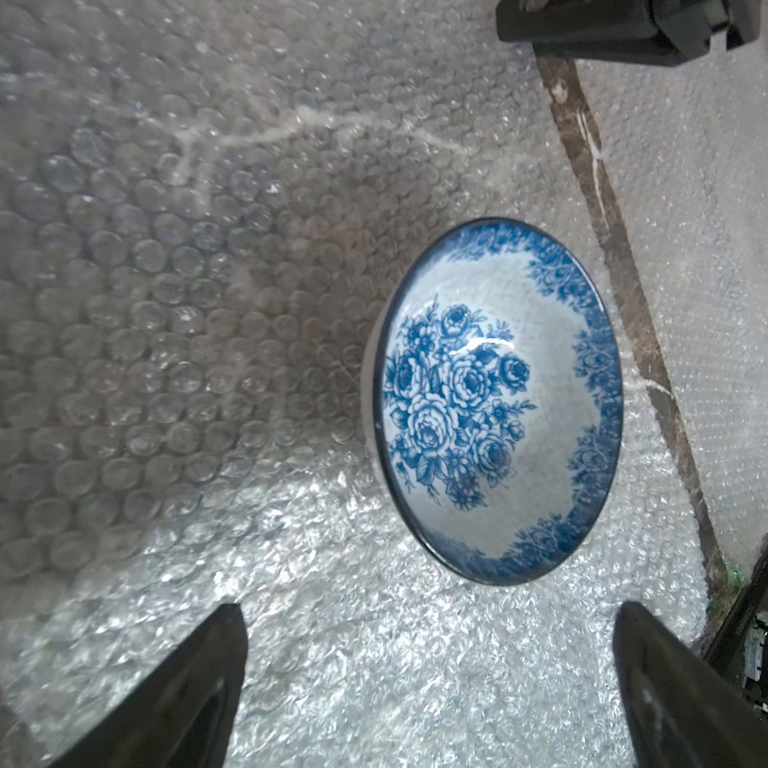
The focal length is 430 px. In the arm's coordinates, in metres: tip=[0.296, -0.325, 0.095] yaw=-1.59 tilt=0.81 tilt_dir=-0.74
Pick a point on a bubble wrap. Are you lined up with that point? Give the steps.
Bubble wrap: pixel (136, 198)
Going straight down, the gripper lands at: (304, 547)
Gap right in the picture ≈ -0.058 m
Gap up in the picture ≈ 0.110 m
Picture right, in the arm's axes = (cos(yaw), sin(yaw)) = (cos(-1.59), sin(-1.59)) = (-0.019, -1.000)
Picture up, in the arm's axes = (-sin(yaw), cos(yaw)) = (1.000, -0.019)
Move = gap right × picture right + gap up × picture up = -0.058 × (-0.019, -1.000) + 0.110 × (1.000, -0.019) = (0.111, 0.056) m
Goal = tip + move = (0.296, -0.325) + (0.111, 0.056) = (0.407, -0.269) m
Length of the move = √(0.111² + 0.056²) = 0.124 m
Lined up (within 0.02 m)? 0.124 ≥ 0.02, so no
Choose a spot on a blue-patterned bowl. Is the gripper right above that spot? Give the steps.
Blue-patterned bowl: pixel (491, 374)
Going straight down, the gripper lands at: (304, 547)
Gap right in the picture ≈ 0.080 m
Gap up in the picture ≈ 0.065 m
Picture right, in the arm's axes = (cos(yaw), sin(yaw)) = (cos(-1.59), sin(-1.59)) = (-0.019, -1.000)
Picture up, in the arm's axes = (-sin(yaw), cos(yaw)) = (1.000, -0.019)
Move = gap right × picture right + gap up × picture up = 0.080 × (-0.019, -1.000) + 0.065 × (1.000, -0.019) = (0.063, -0.081) m
Goal = tip + move = (0.296, -0.325) + (0.063, -0.081) = (0.359, -0.406) m
Length of the move = √(0.063² + (-0.081)²) = 0.103 m
Lined up (within 0.02 m)? 0.103 ≥ 0.02, so no
